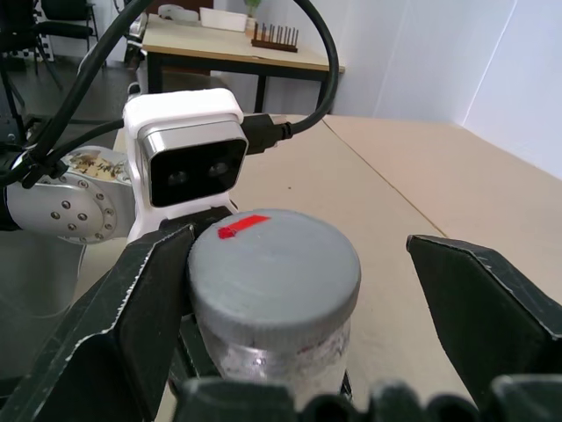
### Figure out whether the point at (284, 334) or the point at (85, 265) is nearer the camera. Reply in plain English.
Checking the point at (85, 265) against the point at (284, 334), the one with less depth is the point at (284, 334).

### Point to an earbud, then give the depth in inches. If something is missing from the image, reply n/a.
n/a

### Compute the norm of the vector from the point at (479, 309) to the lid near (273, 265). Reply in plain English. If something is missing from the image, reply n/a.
Between the point at (479, 309) and the lid near (273, 265), the distance is 1.9 inches.

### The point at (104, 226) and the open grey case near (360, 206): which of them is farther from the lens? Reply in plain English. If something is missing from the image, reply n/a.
n/a

